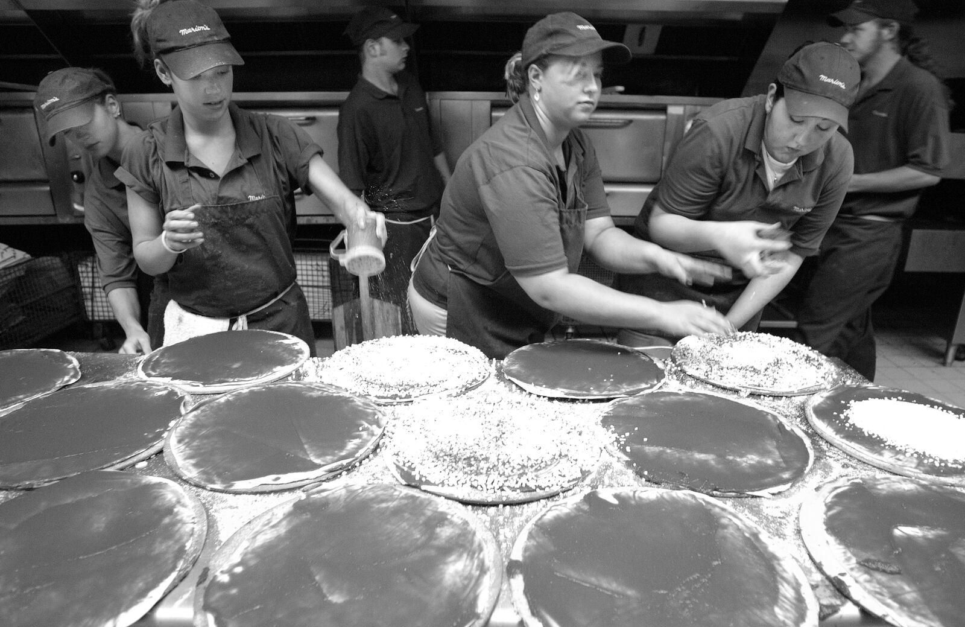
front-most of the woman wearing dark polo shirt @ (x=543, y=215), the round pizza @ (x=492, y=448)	the round pizza
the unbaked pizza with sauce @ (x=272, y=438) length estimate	0.44 m
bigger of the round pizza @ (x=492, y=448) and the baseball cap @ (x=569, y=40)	the round pizza
